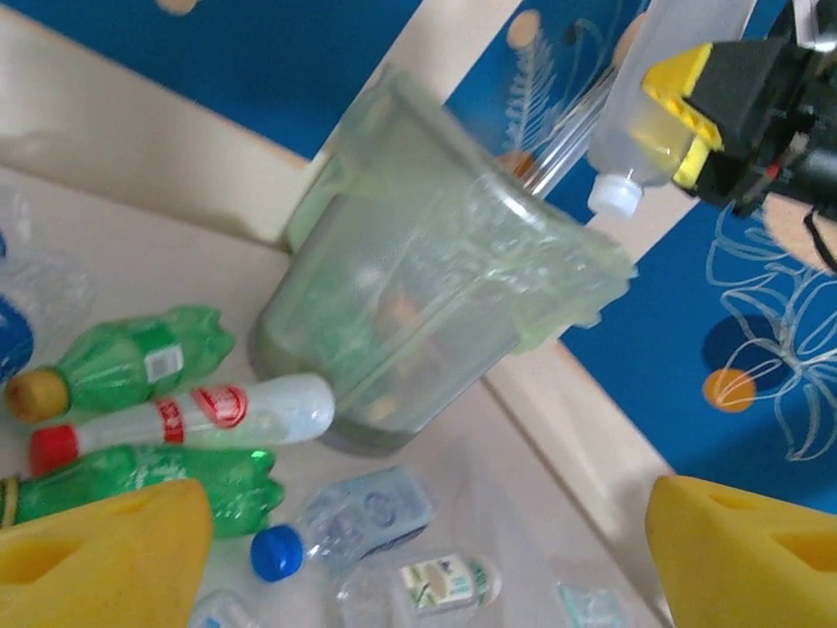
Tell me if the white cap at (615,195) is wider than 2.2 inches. No.
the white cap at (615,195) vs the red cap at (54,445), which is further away white cap
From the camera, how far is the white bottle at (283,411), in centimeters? 39.3
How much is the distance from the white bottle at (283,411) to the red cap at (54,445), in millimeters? 147
